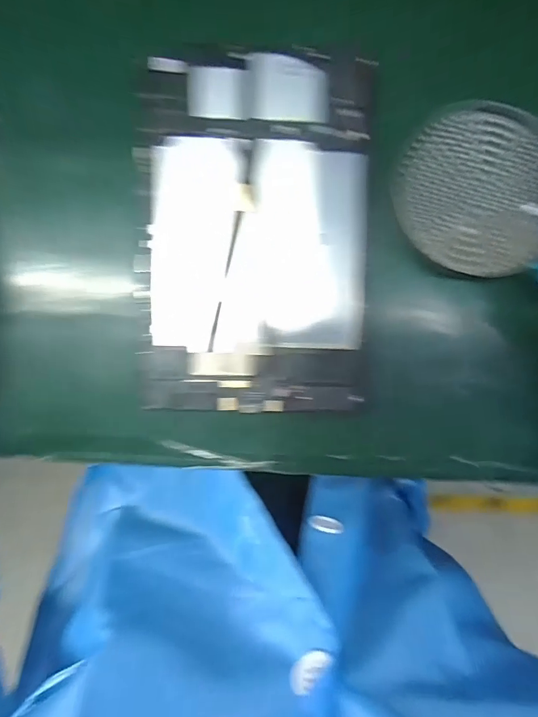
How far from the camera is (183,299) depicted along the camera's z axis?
0.917 feet

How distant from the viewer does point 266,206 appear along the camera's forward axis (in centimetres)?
27.5

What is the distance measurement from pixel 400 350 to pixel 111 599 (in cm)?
24.7

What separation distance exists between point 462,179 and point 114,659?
34.9cm

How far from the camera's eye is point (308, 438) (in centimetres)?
31.4

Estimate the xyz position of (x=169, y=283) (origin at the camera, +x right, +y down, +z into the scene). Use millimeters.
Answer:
(-67, -50, 279)

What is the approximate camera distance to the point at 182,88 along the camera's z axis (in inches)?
10.66

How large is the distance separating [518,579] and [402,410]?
967 millimetres

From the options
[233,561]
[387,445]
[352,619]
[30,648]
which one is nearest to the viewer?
[352,619]

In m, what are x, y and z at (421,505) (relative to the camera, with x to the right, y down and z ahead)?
(0.184, 0.178, 0.502)

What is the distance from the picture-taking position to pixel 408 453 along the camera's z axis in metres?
0.306

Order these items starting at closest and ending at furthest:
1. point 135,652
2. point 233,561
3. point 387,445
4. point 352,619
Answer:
point 135,652, point 352,619, point 233,561, point 387,445

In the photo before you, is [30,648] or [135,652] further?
[30,648]

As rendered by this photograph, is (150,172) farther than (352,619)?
Yes

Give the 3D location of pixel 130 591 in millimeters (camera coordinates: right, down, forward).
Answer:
(-79, 133, 237)

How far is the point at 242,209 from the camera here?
27.6 cm

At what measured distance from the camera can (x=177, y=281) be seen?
27.9 centimetres

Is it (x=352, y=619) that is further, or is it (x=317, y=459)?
(x=317, y=459)

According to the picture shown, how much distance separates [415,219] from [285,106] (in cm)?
11.6

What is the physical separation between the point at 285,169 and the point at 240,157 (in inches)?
1.19

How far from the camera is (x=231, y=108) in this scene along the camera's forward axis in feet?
0.892

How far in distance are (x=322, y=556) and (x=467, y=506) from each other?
0.966m

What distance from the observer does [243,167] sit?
27.4 cm
